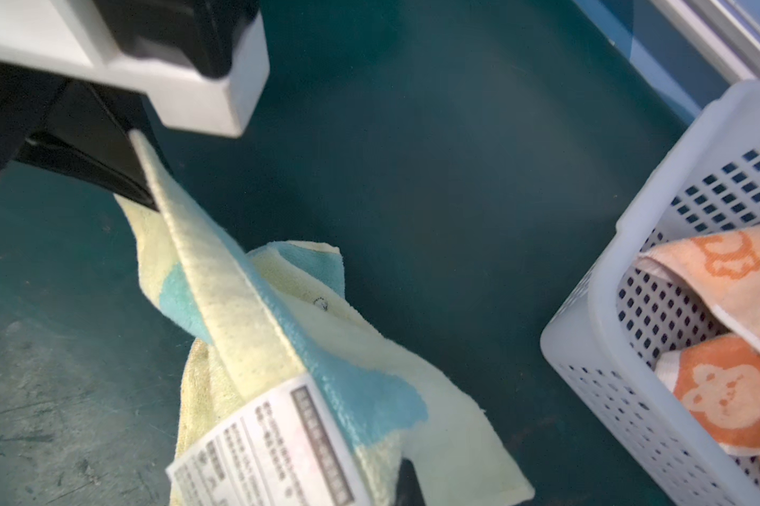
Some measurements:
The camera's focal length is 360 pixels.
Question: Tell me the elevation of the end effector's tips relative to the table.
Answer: 142 mm

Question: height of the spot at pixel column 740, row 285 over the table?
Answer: 56 mm

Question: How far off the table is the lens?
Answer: 245 mm

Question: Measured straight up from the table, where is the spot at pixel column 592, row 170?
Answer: 0 mm

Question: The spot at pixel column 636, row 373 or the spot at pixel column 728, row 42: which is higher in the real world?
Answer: The spot at pixel column 636, row 373

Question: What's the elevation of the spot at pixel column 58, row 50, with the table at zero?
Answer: 177 mm

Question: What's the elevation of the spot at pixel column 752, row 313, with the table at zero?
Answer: 58 mm

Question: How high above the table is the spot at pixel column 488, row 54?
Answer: 0 mm

